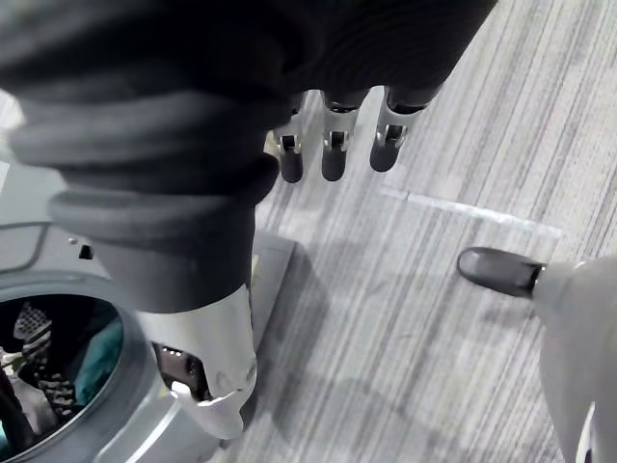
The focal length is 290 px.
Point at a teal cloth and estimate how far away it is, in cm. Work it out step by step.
Pixel: (101, 356)
Opposite edges: (85, 356), (114, 367)
Size in pixels = sqrt((114 - 85)^2 + (367 - 356)^2) = 31 px
Actual size ≈ 5.0 cm
Distance = focal length * actual size / size in pixels = 290 * 5.0 / 31 = 46.8 cm
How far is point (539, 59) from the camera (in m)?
0.495
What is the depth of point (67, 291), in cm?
32.3
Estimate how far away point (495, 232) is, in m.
0.493
